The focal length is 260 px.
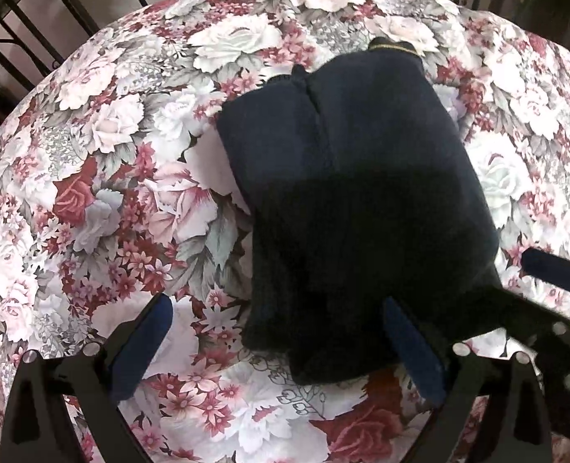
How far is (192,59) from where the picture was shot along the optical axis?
0.710 feet

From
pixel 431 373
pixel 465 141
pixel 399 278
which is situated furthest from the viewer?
pixel 465 141

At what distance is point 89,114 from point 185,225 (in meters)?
0.196

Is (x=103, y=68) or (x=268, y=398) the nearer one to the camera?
(x=268, y=398)

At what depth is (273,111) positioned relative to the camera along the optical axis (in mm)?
152

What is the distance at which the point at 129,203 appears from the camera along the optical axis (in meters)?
0.187

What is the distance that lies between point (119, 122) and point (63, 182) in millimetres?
89

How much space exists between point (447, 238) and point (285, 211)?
9.3cm

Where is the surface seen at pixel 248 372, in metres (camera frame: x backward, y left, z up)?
(-0.144, 0.023, -0.090)

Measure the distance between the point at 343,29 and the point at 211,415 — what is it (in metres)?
0.365

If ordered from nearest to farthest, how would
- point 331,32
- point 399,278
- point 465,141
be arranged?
point 399,278
point 465,141
point 331,32

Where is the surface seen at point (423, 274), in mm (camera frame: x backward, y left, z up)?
(-119, -73, -23)

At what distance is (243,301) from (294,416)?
0.285 ft

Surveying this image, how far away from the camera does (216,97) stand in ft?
0.675

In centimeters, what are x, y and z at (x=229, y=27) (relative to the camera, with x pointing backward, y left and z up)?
(-22.0, 6.2, 23.6)

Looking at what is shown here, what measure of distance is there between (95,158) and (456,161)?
0.998 ft

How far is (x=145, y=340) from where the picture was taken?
0.293 ft

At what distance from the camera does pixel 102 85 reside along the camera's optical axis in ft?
0.685

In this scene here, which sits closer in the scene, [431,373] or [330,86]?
[431,373]

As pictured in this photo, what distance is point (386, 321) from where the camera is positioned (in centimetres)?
11.0

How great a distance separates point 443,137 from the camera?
0.435ft

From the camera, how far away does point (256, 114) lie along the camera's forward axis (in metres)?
0.152
